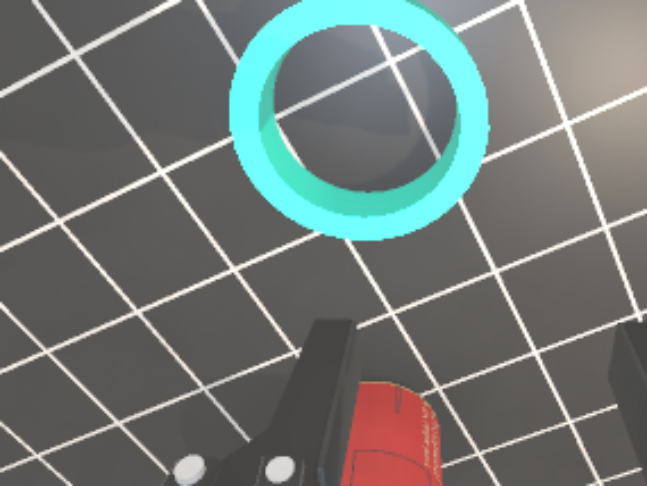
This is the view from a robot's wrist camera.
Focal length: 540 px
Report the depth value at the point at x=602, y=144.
212 millimeters
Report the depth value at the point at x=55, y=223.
275 millimeters
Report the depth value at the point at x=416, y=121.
221 millimeters
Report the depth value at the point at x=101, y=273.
286 millimeters
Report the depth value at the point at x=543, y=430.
299 millimeters
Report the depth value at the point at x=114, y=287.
289 millimeters
